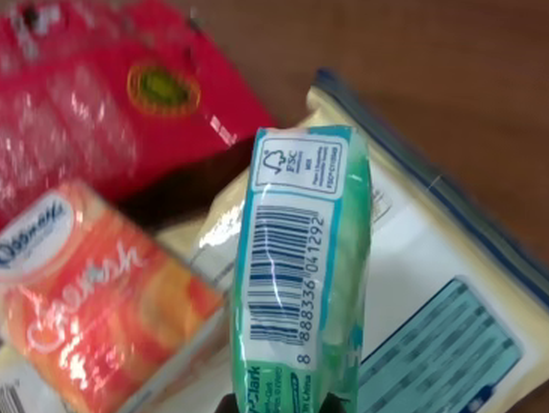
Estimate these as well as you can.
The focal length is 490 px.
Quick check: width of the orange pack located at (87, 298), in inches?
about 1.9 inches
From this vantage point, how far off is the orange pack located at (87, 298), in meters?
about 0.147 meters
